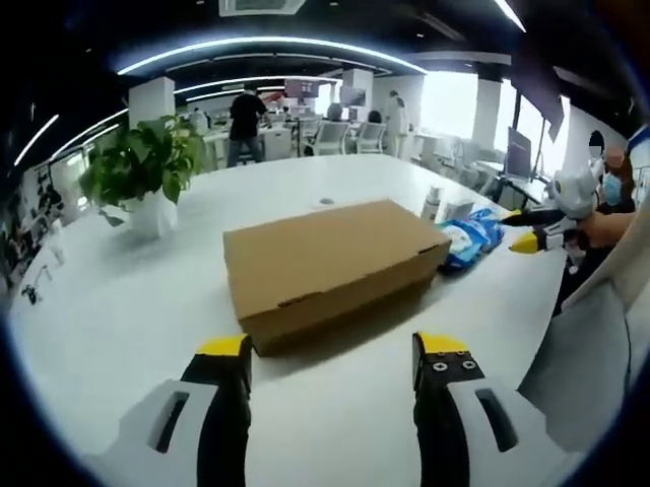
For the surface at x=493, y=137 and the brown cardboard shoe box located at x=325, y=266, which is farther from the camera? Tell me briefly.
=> That would be the surface at x=493, y=137.
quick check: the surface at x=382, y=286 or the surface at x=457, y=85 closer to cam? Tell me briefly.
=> Looks like the surface at x=382, y=286.
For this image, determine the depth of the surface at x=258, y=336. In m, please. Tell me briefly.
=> Roughly 0.19 m.
